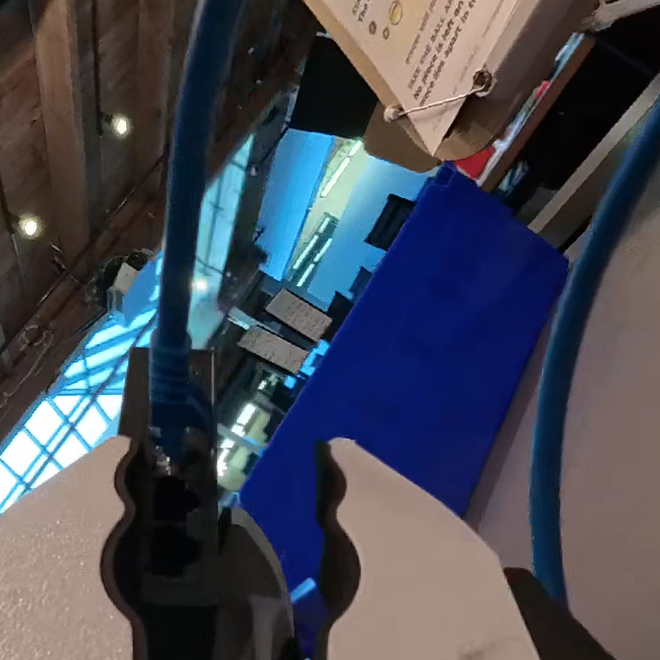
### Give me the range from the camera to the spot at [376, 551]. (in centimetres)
The spot at [376, 551] is at a depth of 9.3 cm.

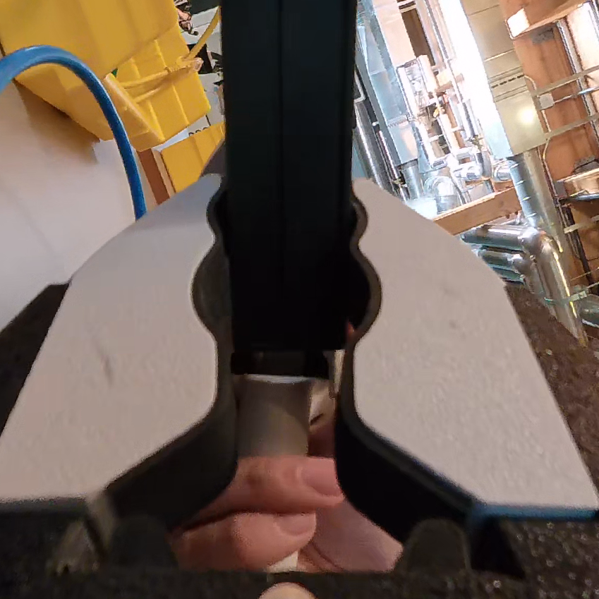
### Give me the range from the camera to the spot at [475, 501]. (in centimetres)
The spot at [475, 501] is at a depth of 6.6 cm.

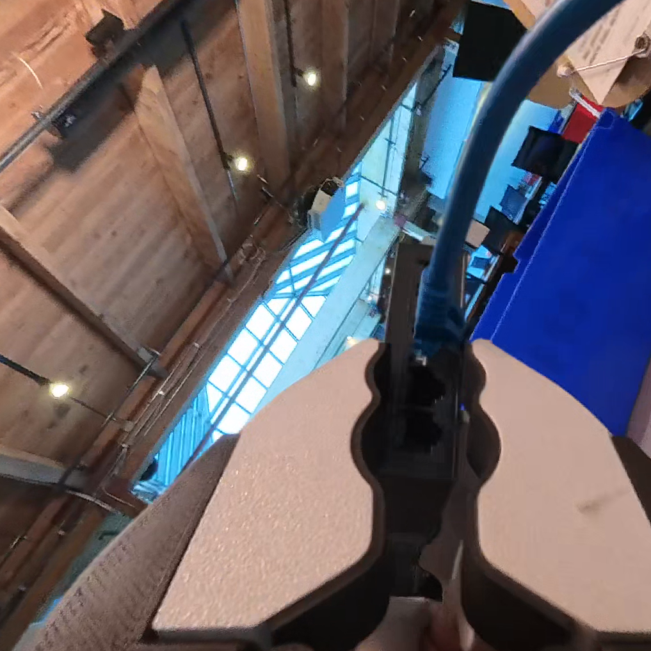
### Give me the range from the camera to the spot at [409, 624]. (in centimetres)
The spot at [409, 624] is at a depth of 18.7 cm.

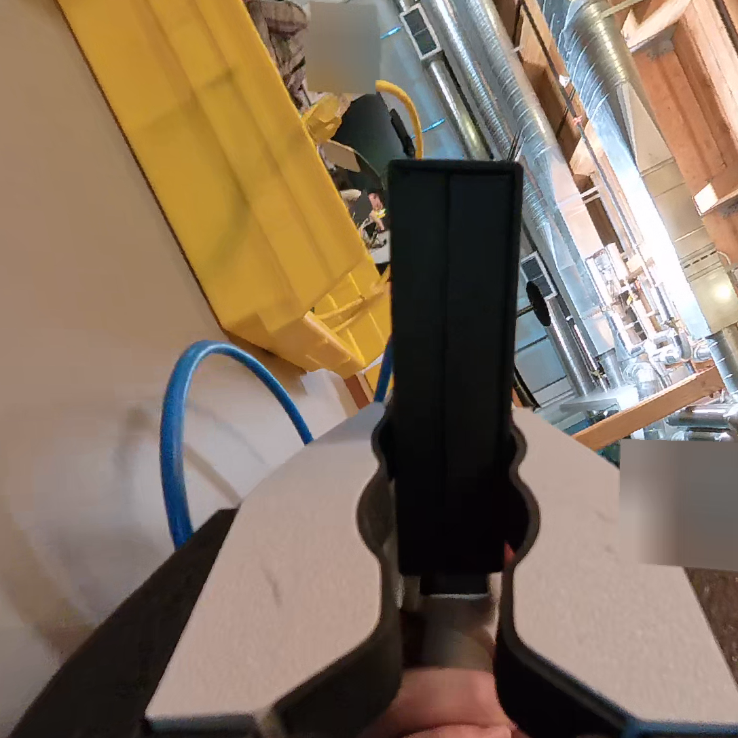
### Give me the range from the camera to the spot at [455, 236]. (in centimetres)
The spot at [455, 236] is at a depth of 10.2 cm.

